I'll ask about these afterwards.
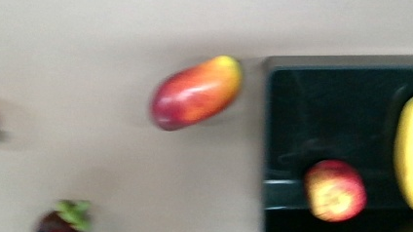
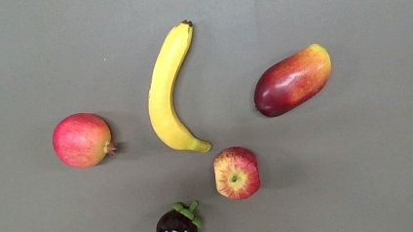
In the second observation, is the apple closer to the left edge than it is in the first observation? yes
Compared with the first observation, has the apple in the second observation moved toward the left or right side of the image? left
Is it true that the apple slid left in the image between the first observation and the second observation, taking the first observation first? yes
